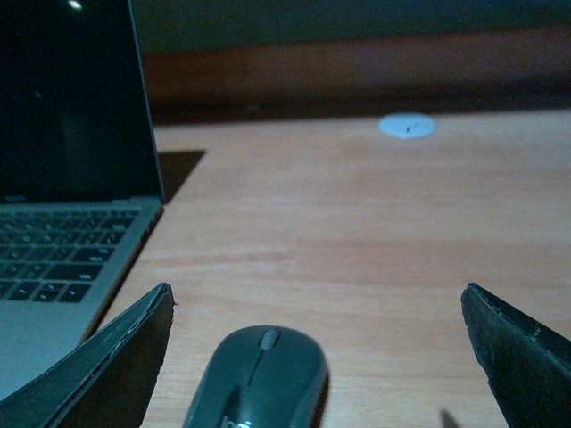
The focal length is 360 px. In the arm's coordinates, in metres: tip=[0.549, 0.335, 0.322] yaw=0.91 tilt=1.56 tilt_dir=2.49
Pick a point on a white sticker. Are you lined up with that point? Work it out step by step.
White sticker: at (408, 125)
Where the gripper would land if lowered vertically: below the picture
Error right in the picture ~ 0.134 m
Error up in the picture ~ 0.364 m
Picture right, in the arm's axes = (cos(yaw), sin(yaw)) = (cos(0.91), sin(0.91)) = (0.614, 0.790)
Picture up, in the arm's axes = (-sin(yaw), cos(yaw)) = (-0.790, 0.614)
Move = error right * picture right + error up * picture up = 0.134 * (0.614, 0.790) + 0.364 * (-0.790, 0.614) = (-0.205, 0.329) m
Goal = tip + move = (0.549, 0.335) + (-0.205, 0.329) = (0.344, 0.664) m
Length of the move = sqrt((-0.205)**2 + 0.329**2) = 0.388 m
Lined up (within 0.02 m)? 0.388 >= 0.02, so no
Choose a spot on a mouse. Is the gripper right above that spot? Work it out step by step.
Mouse: at (260, 379)
Where the gripper would land if lowered vertically: below the picture
Error right in the picture ~ -0.026 m
Error up in the picture ~ 0.020 m
Picture right, in the arm's axes = (cos(yaw), sin(yaw)) = (cos(0.91), sin(0.91)) = (0.614, 0.790)
Picture up, in the arm's axes = (-sin(yaw), cos(yaw)) = (-0.790, 0.614)
Move = error right * picture right + error up * picture up = -0.026 * (0.614, 0.790) + 0.020 * (-0.790, 0.614) = (-0.032, -0.008) m
Goal = tip + move = (0.549, 0.335) + (-0.032, -0.008) = (0.517, 0.327) m
Length of the move = sqrt((-0.032)**2 + (-0.008)**2) = 0.033 m
Lined up (within 0.02 m)? 0.033 >= 0.02, so no
